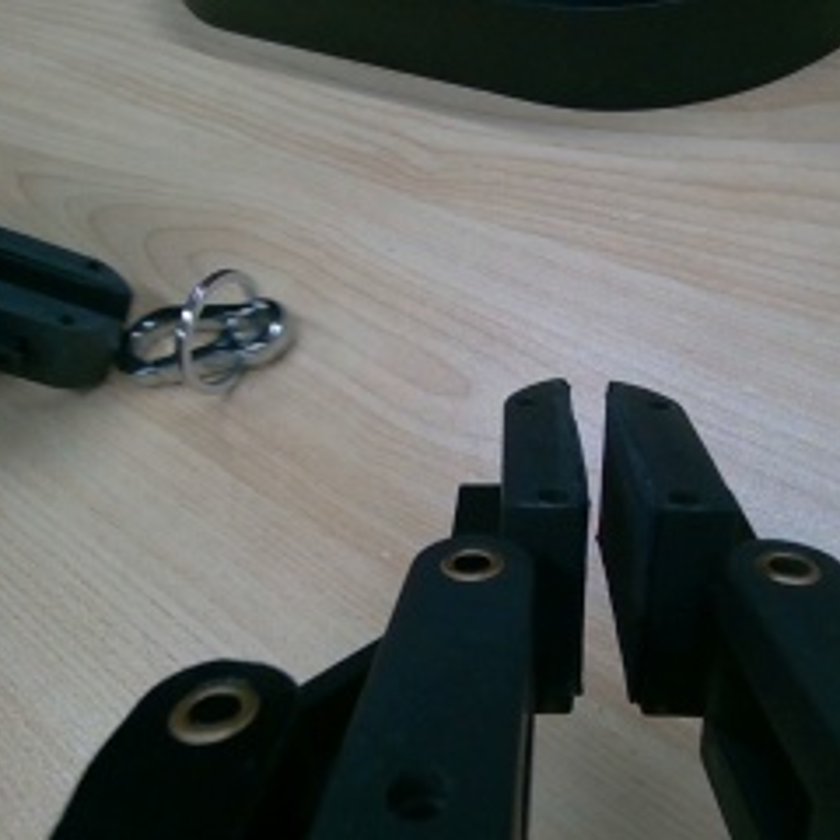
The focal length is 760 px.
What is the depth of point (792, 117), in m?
0.200
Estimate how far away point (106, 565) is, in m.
0.166
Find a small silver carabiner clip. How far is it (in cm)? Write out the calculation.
Location: (250, 330)
Opposite edges: (140, 381), (268, 302)
Size in pixels = sqrt((268 - 140)^2 + (381 - 302)^2) = 150 px
Real size ≈ 3.8 cm
Distance = focal length * real size / size in pixels = 760 * 3.8 / 150 = 19.3 cm
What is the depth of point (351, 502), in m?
0.162
